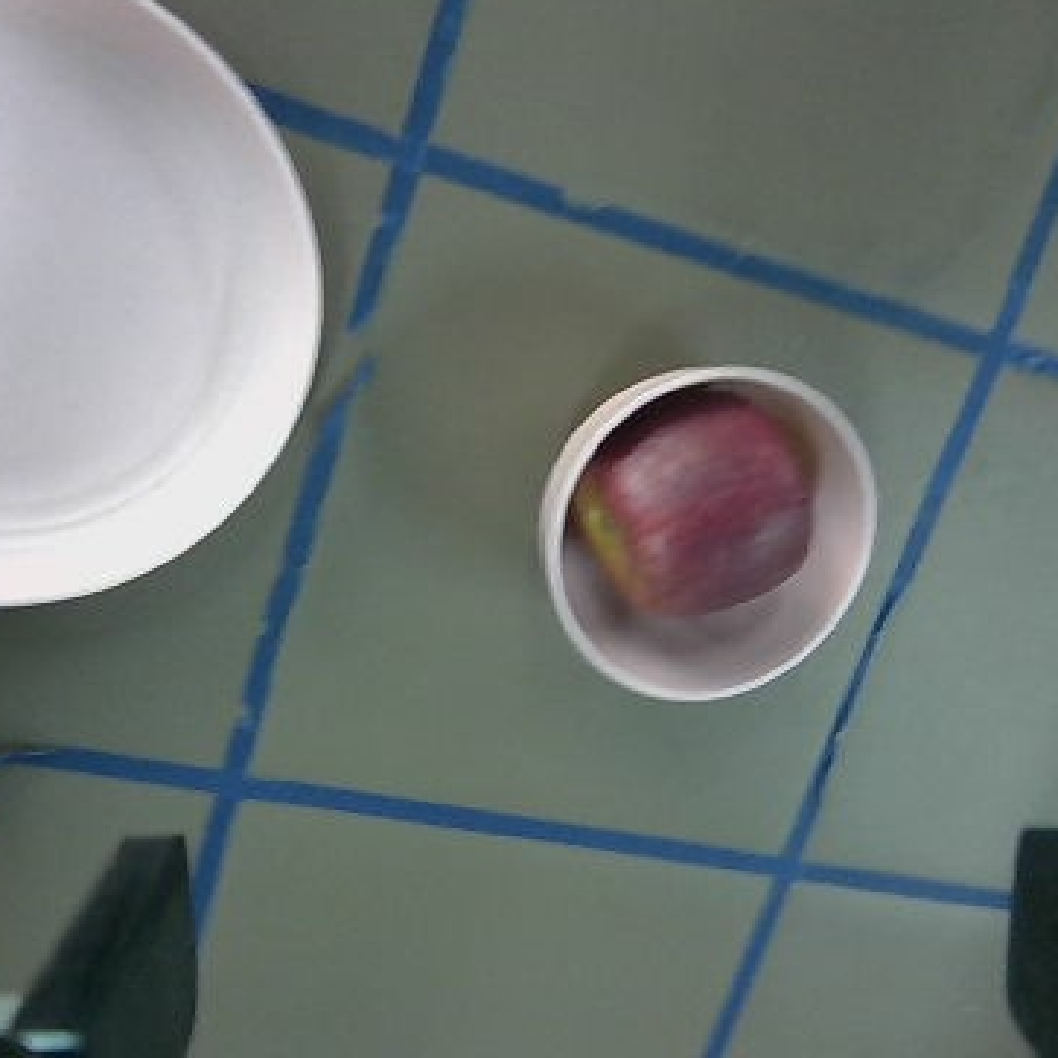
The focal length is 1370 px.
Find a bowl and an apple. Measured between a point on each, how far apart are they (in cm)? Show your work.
Bowl: at (712, 654), depth: about 48.8 cm
Apple: at (692, 502), depth: about 43.6 cm
Offset in the image plane: about 5.5 cm
Depth offset = 48.8 - 43.6 = 5.2 cm
Total distance = sqrt(offset in the image plane^2 + depth offset^2) = sqrt(5.5^2 + 5.2^2) = 7.6 cm
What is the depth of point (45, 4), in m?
0.388
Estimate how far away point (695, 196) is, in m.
0.477
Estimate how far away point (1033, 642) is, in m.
0.582
